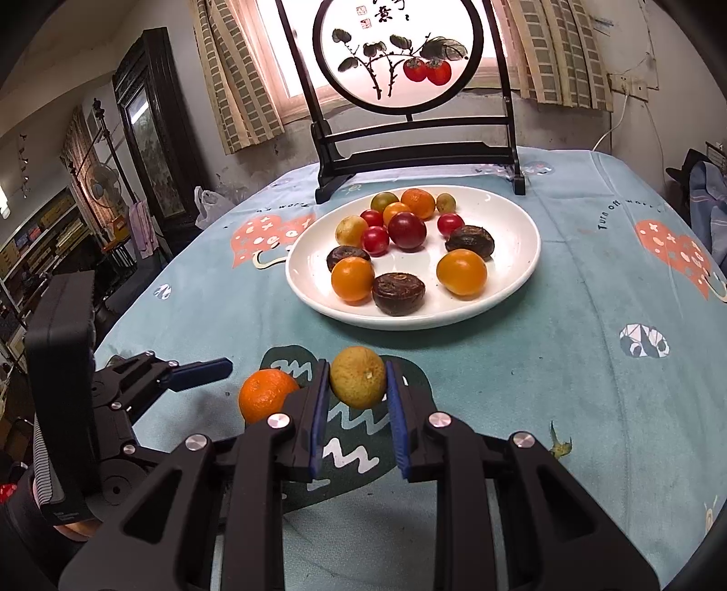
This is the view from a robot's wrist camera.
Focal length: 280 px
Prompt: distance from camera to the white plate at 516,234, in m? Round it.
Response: Close to 0.25 m.

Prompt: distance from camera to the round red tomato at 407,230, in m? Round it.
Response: Close to 0.27 m.

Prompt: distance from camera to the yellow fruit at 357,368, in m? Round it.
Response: Close to 0.11 m.

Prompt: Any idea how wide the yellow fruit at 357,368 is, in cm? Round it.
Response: I'd say 2 cm.

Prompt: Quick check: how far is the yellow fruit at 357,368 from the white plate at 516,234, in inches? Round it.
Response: Roughly 9 in.

